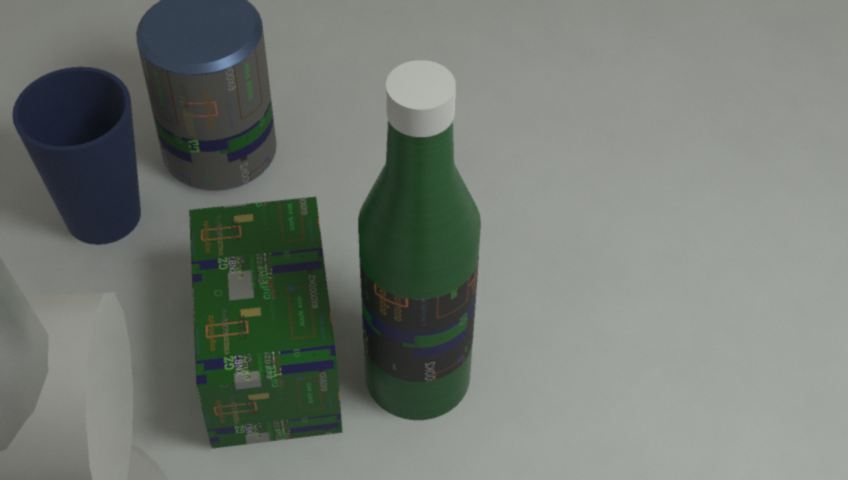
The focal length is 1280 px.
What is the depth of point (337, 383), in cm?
66.6
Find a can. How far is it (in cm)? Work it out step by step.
Pixel: (209, 90)
Opposite edges: (150, 100), (269, 86)
Size in the image = sqrt((269 - 150)^2 + (100 - 86)^2) = 120 px
True size: about 7.1 cm
Distance = focal length * true size / size in the image = 1280 * 7.1 / 120 = 75.7 cm
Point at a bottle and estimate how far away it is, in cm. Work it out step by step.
Pixel: (419, 253)
Opposite edges: (359, 240), (479, 240)
Size in the image = 479 - 359 = 120 px
True size: about 5.8 cm
Distance = focal length * true size / size in the image = 1280 * 5.8 / 120 = 61.9 cm
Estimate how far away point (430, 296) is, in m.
0.622
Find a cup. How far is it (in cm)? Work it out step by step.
Pixel: (90, 169)
Opposite edges: (53, 71), (132, 230)
Size in the image = sqrt((132 - 53)^2 + (230 - 71)^2) = 178 px
True size: about 10.8 cm
Distance = focal length * true size / size in the image = 1280 * 10.8 / 178 = 77.7 cm
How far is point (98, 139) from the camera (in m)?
0.711
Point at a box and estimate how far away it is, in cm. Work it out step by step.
Pixel: (263, 323)
Opposite edges: (248, 203), (273, 440)
Size in the image = sqrt((273 - 248)^2 + (440 - 203)^2) = 238 px
True size: about 13.3 cm
Distance = focal length * true size / size in the image = 1280 * 13.3 / 238 = 71.5 cm
